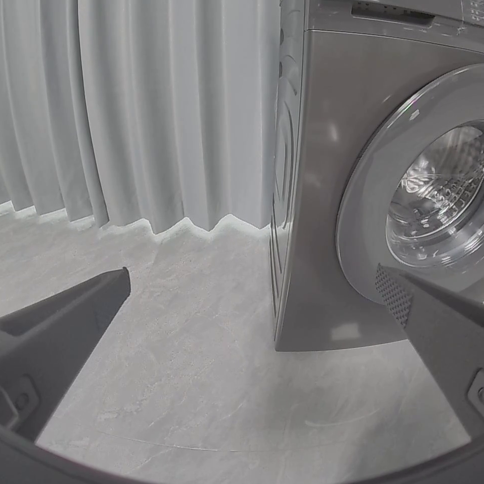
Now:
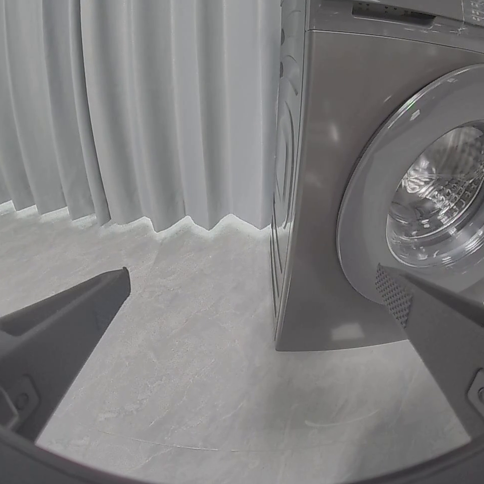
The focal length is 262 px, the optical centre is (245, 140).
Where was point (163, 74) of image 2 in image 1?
[162, 74]
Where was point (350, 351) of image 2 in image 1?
[350, 351]
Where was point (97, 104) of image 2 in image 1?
[96, 104]
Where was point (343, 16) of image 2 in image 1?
[342, 16]
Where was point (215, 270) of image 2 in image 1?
[215, 270]
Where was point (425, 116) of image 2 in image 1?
[424, 116]
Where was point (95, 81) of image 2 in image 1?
[93, 81]
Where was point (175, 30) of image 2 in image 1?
[173, 30]
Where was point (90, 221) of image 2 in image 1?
[88, 223]
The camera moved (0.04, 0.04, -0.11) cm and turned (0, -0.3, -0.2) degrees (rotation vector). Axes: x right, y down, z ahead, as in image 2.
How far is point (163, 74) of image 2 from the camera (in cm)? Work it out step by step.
In image 1: (162, 74)
Lens distortion: small
With the camera's turn undone = (162, 74) rotated by (0, 0.3, 0.2) degrees = (164, 74)
Shift in x = 164 − 163 = 1 px, too small to triangulate
Depth ≈ 85.8 cm
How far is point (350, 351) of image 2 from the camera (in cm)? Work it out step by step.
In image 1: (350, 351)
Lens distortion: too large to triangulate
Depth ≈ 53.6 cm
